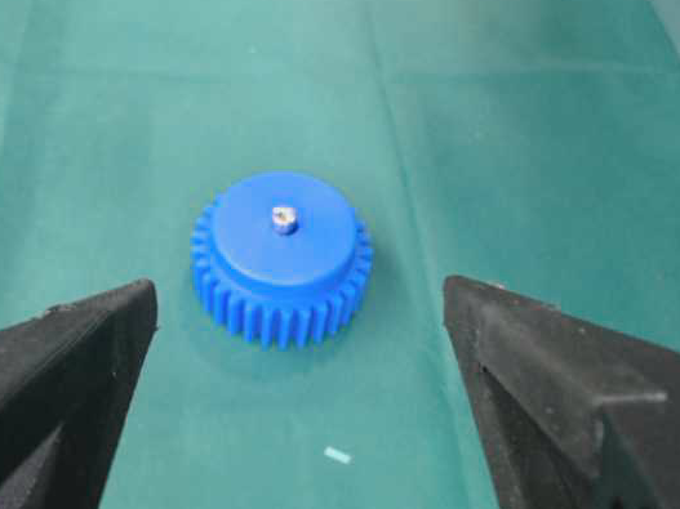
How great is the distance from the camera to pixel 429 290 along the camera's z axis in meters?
0.452

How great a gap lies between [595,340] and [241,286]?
0.301 metres

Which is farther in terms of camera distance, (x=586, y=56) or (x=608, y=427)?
(x=586, y=56)

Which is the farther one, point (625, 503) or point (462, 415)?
point (462, 415)

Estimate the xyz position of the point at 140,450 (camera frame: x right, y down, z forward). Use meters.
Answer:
(-0.090, 0.089, 0.375)

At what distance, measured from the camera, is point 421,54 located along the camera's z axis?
57.9cm

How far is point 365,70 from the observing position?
561 mm

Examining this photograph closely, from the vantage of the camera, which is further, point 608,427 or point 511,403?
point 511,403

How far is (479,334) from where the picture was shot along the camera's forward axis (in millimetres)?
146

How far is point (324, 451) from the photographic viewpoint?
0.386 m

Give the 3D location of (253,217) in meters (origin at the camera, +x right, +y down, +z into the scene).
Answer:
(-0.043, -0.019, 0.419)

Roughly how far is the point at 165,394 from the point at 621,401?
1.062 feet

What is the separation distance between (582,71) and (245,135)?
245 mm

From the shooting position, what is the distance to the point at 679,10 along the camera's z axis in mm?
625

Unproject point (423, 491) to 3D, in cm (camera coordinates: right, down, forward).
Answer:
(3.8, 10.7, 38.0)

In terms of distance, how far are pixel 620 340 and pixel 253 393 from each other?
300 millimetres

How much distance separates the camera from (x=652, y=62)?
606 mm

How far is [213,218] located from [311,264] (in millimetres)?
55

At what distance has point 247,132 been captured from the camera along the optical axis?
51.0 cm

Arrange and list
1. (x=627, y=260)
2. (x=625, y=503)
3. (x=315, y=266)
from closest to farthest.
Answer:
(x=625, y=503) < (x=315, y=266) < (x=627, y=260)

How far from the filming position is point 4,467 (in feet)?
0.302

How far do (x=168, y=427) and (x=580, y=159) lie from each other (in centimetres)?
30.6

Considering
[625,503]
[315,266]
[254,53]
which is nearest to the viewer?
[625,503]
